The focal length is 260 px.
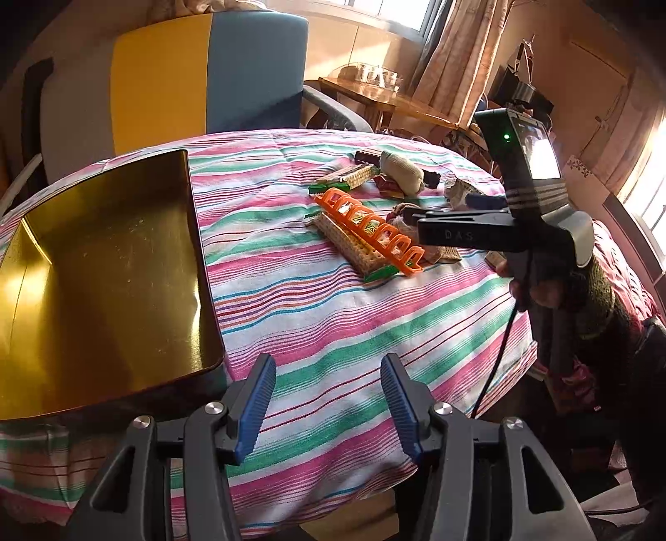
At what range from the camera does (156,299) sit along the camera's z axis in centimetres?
18.5

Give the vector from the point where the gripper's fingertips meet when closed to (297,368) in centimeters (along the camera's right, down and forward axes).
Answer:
(-2.1, 2.1, 4.9)

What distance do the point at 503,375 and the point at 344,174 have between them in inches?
12.59

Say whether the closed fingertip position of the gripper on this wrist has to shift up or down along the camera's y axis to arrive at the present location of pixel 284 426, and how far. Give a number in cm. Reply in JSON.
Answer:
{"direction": "down", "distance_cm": 5.6}

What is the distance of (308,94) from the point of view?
29.83 inches

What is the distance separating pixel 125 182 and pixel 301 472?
1.172ft

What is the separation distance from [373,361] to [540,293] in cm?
14.1

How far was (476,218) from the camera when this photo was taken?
5.97 inches

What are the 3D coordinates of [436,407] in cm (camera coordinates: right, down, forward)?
(3.7, 4.0, 7.5)

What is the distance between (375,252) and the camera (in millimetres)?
246

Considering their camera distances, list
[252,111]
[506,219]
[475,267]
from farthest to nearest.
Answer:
[252,111] > [475,267] > [506,219]

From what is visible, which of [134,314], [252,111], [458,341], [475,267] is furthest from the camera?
[252,111]

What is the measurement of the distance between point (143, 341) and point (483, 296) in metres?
0.350

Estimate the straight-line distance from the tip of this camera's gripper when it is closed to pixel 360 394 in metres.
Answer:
0.065

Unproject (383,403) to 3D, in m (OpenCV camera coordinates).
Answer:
(0.041, 0.084, 0.173)

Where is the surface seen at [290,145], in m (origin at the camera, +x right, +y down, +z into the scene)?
(-0.065, -0.255, 0.395)

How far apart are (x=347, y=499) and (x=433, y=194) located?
445 mm

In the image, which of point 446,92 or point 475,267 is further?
point 446,92

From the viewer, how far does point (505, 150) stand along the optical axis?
11.5 cm

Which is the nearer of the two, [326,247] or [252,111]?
[326,247]

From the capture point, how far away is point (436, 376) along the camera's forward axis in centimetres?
19.4

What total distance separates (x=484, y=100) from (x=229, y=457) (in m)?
2.206

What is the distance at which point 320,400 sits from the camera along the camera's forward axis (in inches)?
6.58

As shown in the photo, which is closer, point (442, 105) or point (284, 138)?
point (284, 138)

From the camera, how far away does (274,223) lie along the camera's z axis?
10.61 inches

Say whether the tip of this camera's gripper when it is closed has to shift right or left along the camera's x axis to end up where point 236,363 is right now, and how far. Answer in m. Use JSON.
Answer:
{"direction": "left", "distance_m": 0.066}

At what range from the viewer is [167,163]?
0.787 feet
